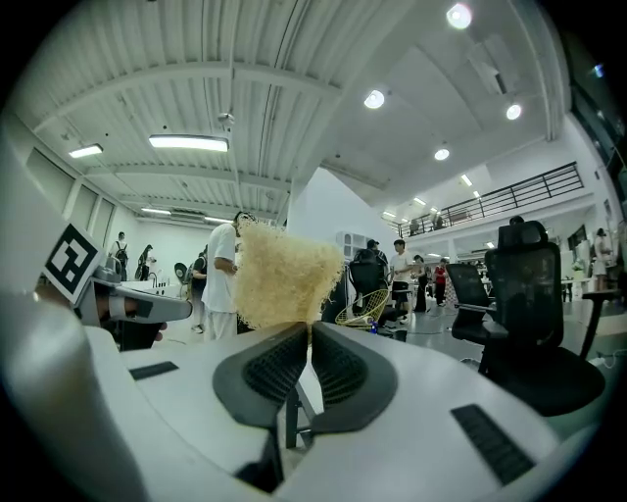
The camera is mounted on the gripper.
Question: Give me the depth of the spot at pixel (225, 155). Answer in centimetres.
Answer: It's roughly 210.7 cm from the lens.

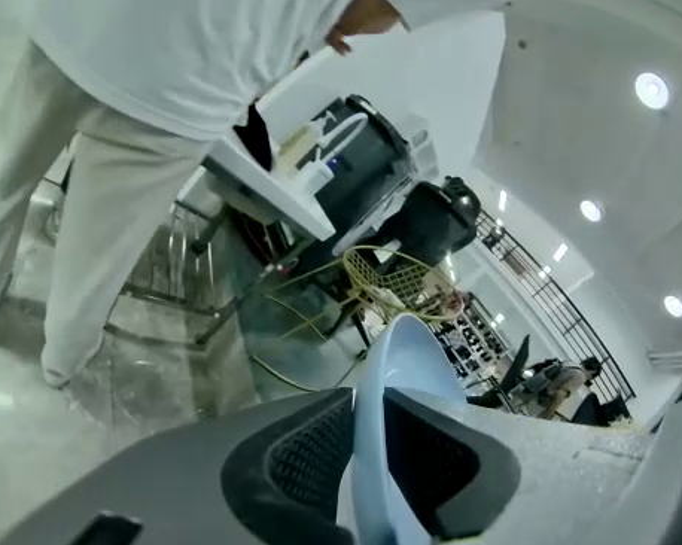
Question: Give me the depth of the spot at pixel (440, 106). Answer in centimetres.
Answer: It's roughly 217.5 cm from the lens.

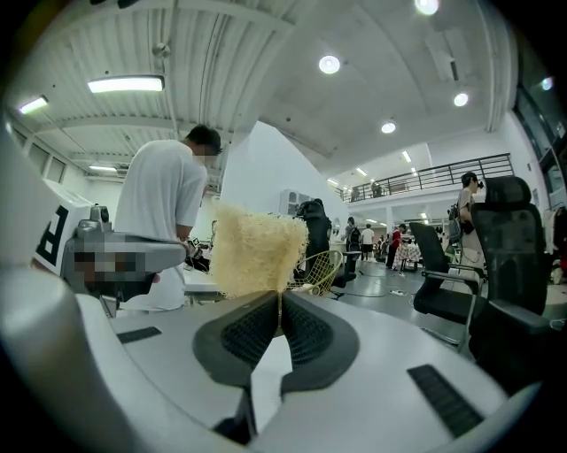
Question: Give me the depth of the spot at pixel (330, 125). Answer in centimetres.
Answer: It's roughly 477.6 cm from the lens.

